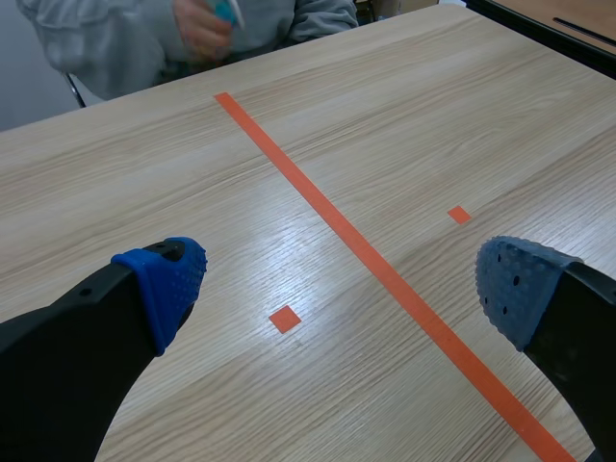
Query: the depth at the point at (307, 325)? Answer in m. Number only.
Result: 0.319
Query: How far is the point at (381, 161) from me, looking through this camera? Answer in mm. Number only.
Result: 446
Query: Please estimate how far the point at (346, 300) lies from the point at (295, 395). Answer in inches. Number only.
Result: 3.6
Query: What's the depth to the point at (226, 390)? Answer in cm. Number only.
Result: 28.6
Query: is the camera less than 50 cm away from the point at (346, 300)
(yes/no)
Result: Yes.
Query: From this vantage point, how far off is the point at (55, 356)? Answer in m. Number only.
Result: 0.065
